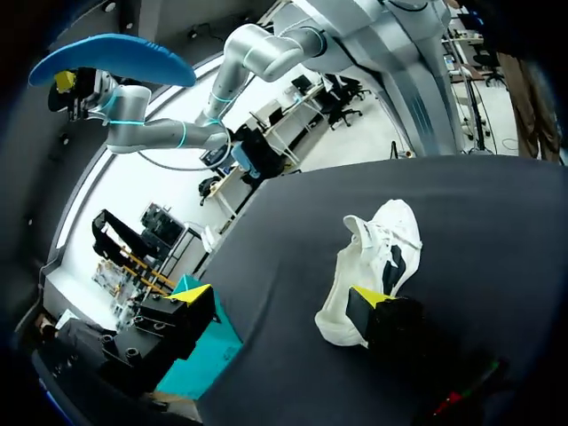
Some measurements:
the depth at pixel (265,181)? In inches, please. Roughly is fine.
44

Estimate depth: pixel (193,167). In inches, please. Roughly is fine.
112

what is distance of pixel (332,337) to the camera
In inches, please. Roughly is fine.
8

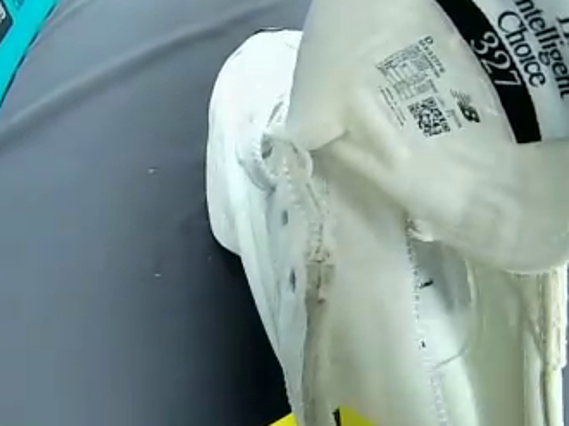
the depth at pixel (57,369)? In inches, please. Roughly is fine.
6

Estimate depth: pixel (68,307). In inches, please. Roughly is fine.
7

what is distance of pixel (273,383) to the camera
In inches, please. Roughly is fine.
6

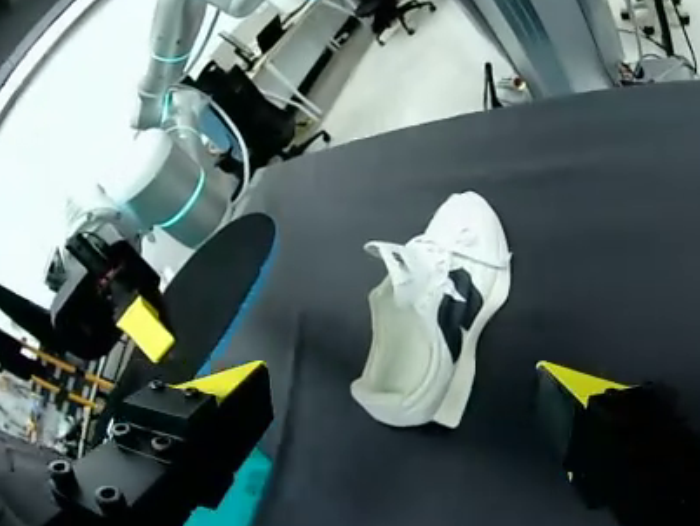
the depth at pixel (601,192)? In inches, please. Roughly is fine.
14

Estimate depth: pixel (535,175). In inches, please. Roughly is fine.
17

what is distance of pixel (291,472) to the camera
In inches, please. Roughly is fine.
19

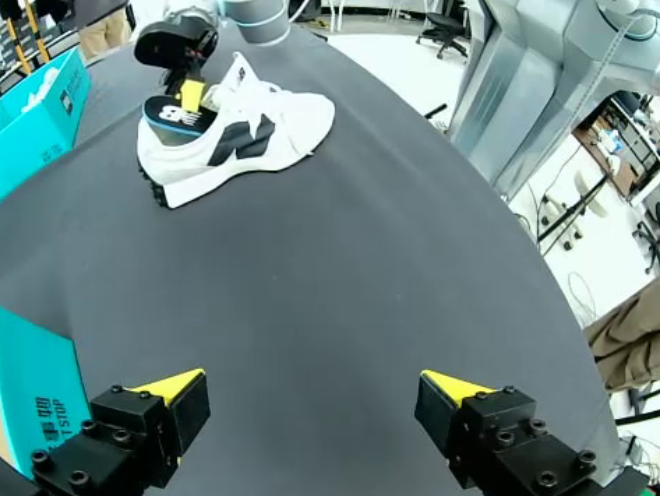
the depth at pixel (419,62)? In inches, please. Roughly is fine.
92

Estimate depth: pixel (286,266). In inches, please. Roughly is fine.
13

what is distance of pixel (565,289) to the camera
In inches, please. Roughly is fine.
50

